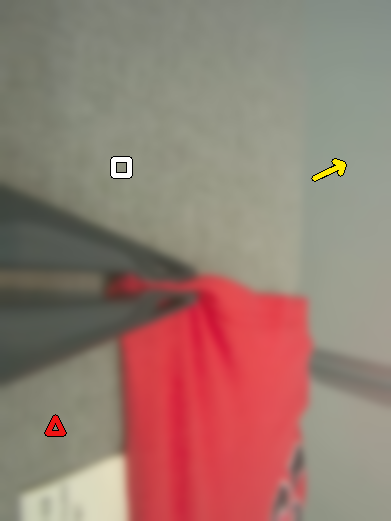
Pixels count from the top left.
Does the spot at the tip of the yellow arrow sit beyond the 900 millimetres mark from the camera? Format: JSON {"result": false}
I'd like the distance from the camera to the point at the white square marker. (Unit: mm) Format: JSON {"result_mm": 86}
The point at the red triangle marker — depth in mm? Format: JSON {"result_mm": 74}
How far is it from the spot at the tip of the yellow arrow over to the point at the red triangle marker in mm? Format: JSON {"result_mm": 501}
